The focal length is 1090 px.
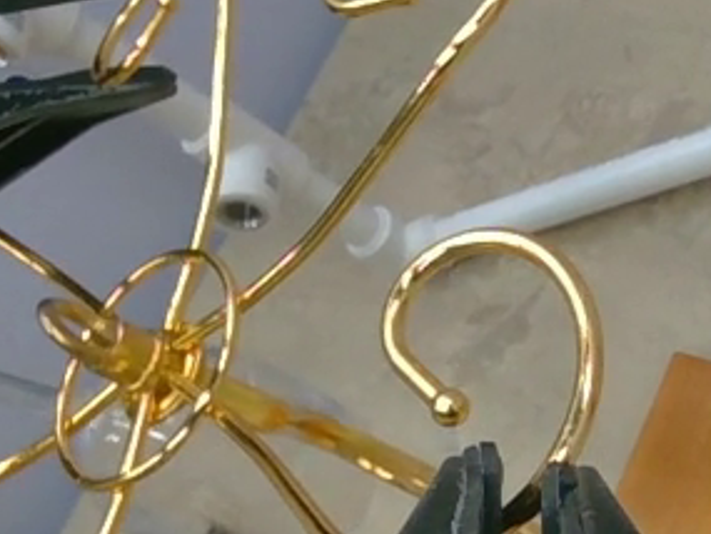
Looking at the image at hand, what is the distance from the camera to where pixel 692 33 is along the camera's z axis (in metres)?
0.611

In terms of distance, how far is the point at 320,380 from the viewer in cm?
69.2

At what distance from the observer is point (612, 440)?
53.0cm

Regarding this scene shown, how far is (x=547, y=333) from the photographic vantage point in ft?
1.930

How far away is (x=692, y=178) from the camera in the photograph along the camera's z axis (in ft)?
1.796

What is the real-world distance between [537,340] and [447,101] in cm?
21.1

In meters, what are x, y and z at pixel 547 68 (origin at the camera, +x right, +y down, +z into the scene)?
(0.124, -0.127, 0.682)

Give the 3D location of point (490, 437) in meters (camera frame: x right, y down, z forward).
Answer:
(0.074, 0.092, 0.582)

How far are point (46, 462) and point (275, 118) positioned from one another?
0.301 meters

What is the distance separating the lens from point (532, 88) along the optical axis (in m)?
0.680

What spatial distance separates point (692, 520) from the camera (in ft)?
1.516

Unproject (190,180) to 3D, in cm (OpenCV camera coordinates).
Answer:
(-11.6, -6.3, 82.6)

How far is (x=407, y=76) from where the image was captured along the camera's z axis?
77.3 cm

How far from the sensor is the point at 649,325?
54.4 cm
